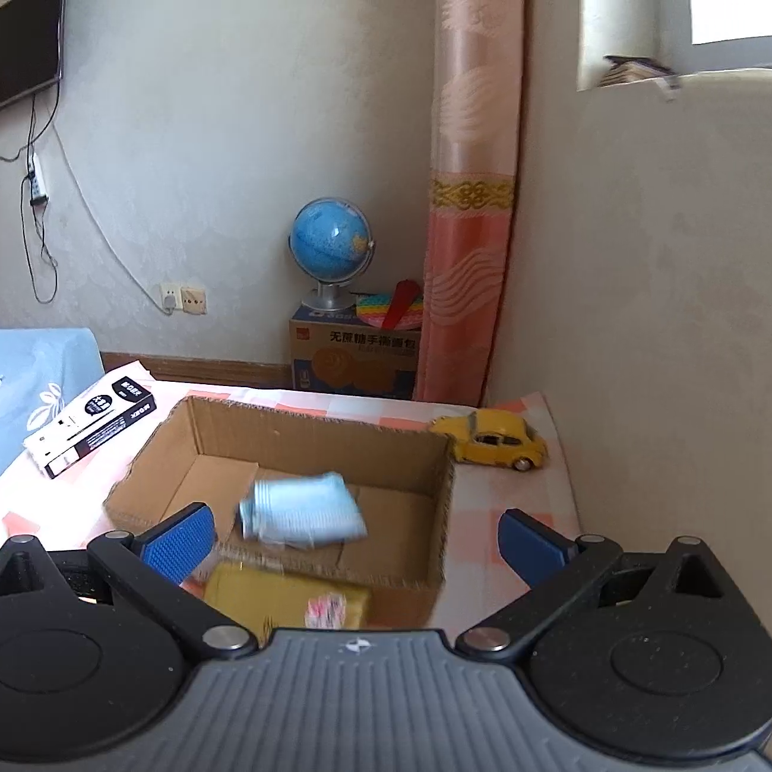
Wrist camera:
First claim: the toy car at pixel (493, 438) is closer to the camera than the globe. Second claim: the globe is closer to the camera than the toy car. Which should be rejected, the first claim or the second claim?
the second claim
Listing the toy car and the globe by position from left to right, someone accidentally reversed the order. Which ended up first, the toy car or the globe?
the toy car
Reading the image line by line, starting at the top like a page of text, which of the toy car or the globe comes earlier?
the globe
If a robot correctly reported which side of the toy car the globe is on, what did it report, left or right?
left
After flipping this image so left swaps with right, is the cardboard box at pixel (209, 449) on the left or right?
right
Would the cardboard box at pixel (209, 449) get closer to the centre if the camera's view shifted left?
yes
